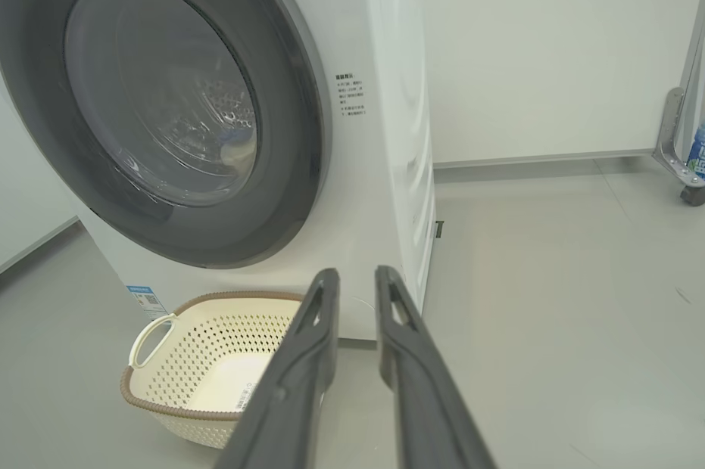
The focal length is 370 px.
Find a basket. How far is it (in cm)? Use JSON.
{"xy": [190, 383], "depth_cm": 64.9}
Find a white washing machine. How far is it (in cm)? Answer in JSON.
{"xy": [210, 79], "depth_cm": 52.4}
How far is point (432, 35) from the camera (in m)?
0.931
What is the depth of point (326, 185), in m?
0.494
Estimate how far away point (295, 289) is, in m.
0.628
